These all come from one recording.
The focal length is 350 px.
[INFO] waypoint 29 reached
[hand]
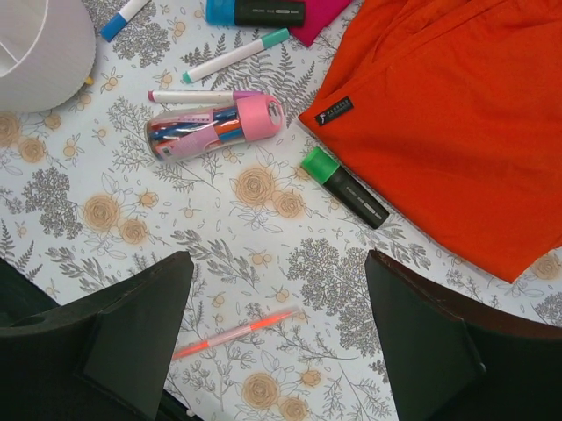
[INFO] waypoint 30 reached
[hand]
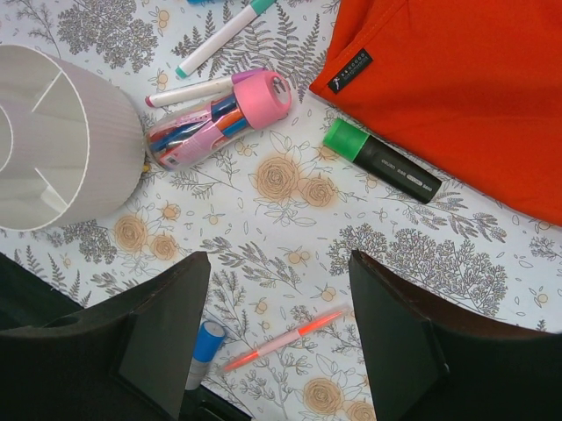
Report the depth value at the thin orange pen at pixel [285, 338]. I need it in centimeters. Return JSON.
{"estimate_cm": 33.4}
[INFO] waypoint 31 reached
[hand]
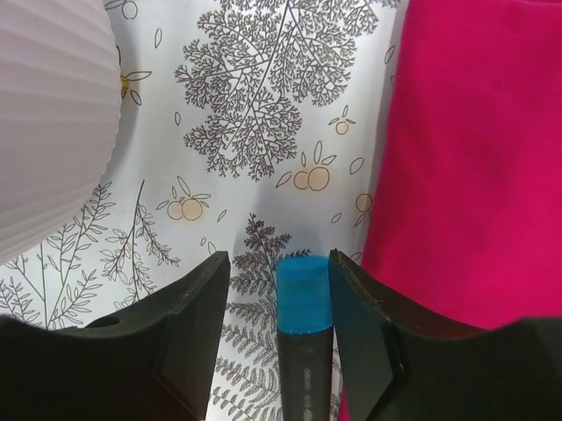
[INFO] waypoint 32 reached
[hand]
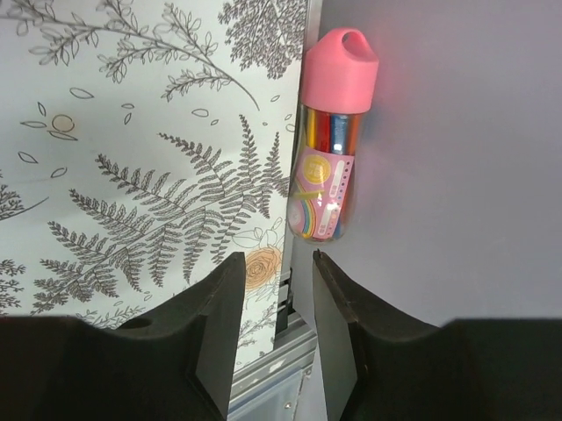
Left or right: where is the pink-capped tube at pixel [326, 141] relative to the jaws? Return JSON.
{"estimate": "right"}
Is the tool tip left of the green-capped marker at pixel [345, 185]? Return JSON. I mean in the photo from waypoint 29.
{"estimate": true}
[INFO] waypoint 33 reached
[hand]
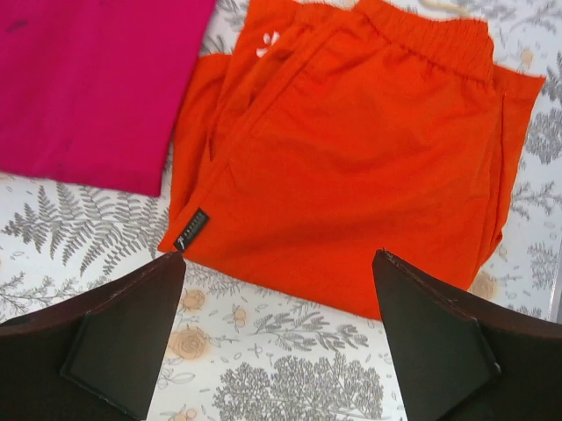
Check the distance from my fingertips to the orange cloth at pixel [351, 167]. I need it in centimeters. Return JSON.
{"estimate_cm": 16.6}
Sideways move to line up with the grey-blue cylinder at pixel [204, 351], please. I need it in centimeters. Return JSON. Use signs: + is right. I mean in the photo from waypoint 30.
{"right_cm": -7.4}
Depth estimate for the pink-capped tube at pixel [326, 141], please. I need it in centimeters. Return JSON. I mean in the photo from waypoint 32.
{"estimate_cm": 20.5}
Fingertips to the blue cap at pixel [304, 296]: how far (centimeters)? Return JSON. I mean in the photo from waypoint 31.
{"estimate_cm": 2.1}
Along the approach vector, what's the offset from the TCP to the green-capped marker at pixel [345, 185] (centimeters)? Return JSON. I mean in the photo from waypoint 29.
{"estimate_cm": 16.9}
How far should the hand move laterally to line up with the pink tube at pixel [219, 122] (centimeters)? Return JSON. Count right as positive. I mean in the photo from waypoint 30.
{"right_cm": -5.2}
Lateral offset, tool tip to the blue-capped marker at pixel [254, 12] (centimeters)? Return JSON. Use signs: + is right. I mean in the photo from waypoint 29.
{"right_cm": -2.8}
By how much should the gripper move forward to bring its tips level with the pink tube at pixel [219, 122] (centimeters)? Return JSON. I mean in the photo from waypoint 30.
{"estimate_cm": 16.6}
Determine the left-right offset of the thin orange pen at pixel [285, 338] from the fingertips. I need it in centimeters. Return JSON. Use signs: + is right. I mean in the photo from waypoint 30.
{"right_cm": 0.6}
